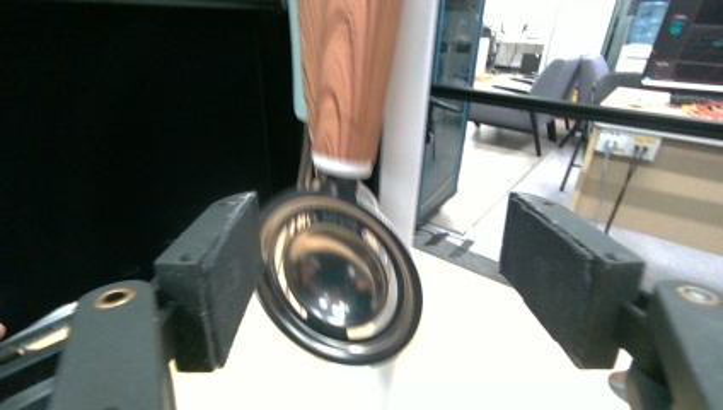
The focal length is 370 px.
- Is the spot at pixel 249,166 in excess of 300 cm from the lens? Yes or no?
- No.
